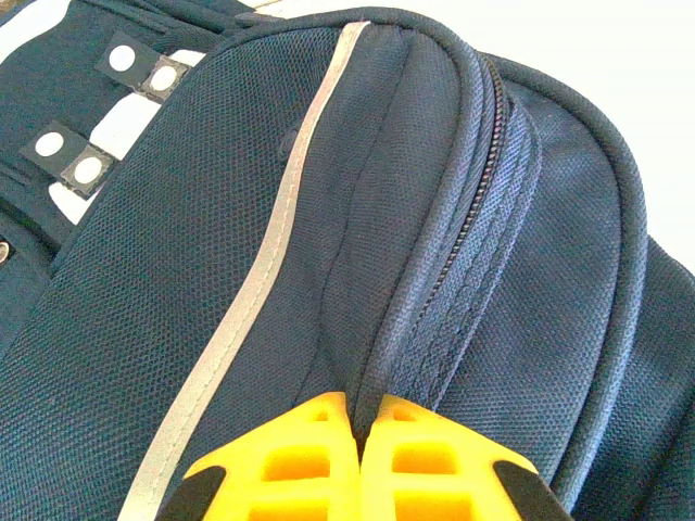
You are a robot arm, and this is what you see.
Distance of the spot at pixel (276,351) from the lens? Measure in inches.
Estimated at 4 inches.
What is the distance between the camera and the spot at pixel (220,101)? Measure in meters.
Close to 0.14 meters.
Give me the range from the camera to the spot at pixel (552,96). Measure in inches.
About 5 inches from the camera.
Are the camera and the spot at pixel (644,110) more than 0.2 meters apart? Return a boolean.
True
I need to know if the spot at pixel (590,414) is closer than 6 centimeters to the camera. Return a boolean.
False
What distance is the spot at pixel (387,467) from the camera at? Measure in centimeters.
The camera is 6 centimeters from the spot at pixel (387,467).
